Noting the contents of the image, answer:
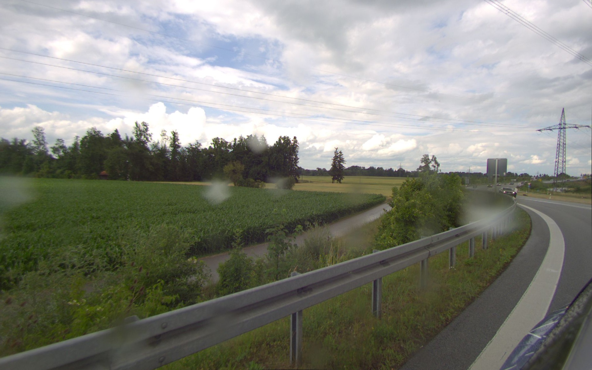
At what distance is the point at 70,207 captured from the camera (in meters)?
35.7

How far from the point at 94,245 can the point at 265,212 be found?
17.1m

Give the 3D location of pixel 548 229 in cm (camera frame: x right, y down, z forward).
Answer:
(843, 153, 1008)

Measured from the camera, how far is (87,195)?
50.6 meters

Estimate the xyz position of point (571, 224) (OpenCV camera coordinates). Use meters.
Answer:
(10.28, 1.53, 11.25)

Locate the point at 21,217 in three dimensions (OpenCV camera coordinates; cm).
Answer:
(-2373, 306, 2685)

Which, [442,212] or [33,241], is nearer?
[442,212]

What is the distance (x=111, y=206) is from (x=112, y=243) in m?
20.1

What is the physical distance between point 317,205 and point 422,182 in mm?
27318

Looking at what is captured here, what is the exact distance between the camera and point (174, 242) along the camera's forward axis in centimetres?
1967

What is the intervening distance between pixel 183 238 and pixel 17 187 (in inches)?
2845

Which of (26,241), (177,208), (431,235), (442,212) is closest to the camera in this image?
(431,235)

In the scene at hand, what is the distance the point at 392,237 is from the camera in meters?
11.4

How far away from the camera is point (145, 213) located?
31.2 meters

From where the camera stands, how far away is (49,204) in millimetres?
37130

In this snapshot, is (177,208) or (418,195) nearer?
(418,195)

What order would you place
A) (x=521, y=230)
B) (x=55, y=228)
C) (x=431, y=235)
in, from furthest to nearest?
(x=55, y=228)
(x=431, y=235)
(x=521, y=230)

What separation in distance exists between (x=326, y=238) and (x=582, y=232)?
519 inches

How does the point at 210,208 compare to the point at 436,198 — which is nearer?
the point at 436,198

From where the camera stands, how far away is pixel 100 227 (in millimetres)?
22512

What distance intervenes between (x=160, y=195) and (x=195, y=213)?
2840cm

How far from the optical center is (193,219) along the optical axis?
2633cm

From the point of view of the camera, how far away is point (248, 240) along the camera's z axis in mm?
26185
